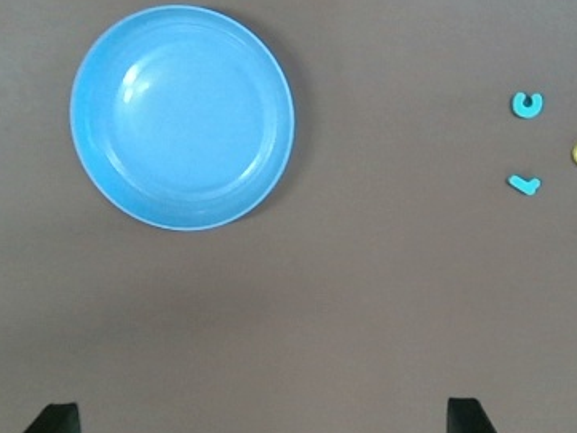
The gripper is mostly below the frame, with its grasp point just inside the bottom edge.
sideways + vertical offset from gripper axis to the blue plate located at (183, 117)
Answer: Move the gripper 10.3 centimetres to the left and 8.5 centimetres up.
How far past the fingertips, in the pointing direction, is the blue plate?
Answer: About 40.5 centimetres.
